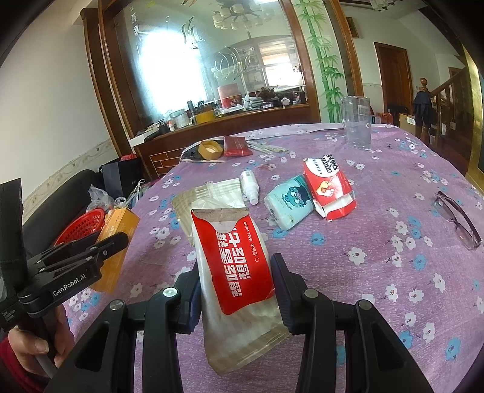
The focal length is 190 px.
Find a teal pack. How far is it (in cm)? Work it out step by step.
Location: (289, 202)
Opposite edges: (279, 184), (302, 219)
Apparent size = √((302 - 279)² + (219 - 184)²) = 42 px
Real size ≈ 5.9 cm
Distance = focal length · real size / apparent size = 190 · 5.9 / 42 = 26.7 cm
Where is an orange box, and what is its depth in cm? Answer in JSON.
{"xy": [121, 220], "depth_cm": 18.3}
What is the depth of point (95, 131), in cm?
122.4
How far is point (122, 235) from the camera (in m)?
0.173
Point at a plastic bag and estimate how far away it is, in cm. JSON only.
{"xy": [99, 198], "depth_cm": 97.1}
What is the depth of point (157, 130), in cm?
107.8
